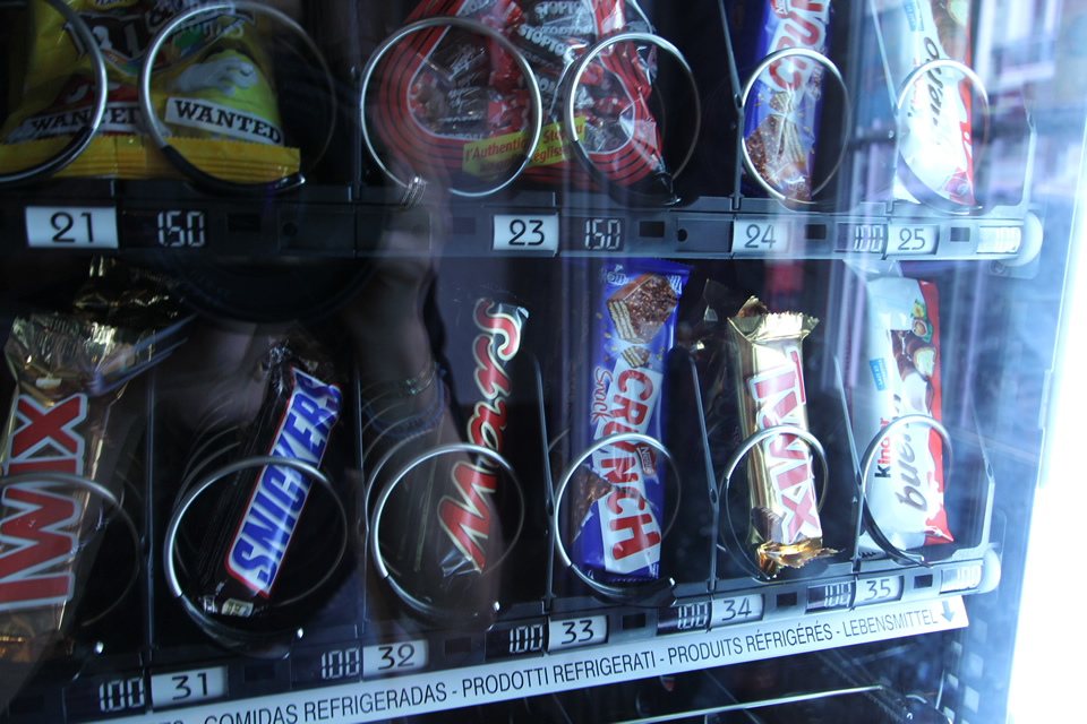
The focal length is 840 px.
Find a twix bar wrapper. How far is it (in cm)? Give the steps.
Pixel: (778, 453)
Endpoints: (753, 296), (789, 566)
Span in pixels = sqrt((789 - 753)^2 + (566 - 296)^2) = 272 px
Real span: about 13.3 cm
Distance from the camera = focal length * real span / span in pixels = 840 * 13.3 / 272 = 41.1 cm
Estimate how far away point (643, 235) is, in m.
0.362
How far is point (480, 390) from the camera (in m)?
0.385
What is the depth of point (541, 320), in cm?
41.5
